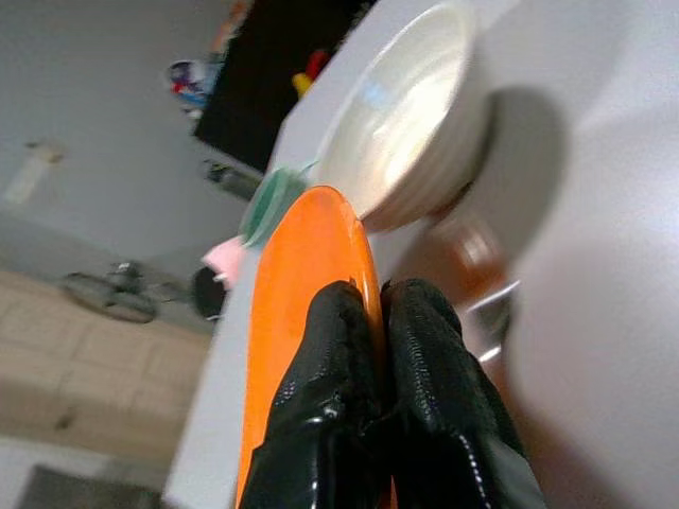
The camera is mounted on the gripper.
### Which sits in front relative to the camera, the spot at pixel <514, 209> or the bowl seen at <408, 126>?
The spot at pixel <514, 209>

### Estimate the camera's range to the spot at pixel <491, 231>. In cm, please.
23.1 centimeters

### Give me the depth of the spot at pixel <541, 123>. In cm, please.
22.9 centimeters

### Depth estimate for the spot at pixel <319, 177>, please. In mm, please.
342 millimeters

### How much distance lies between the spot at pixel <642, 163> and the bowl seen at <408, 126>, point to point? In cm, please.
16.3 centimeters

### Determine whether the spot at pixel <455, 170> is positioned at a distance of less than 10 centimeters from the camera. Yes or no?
No

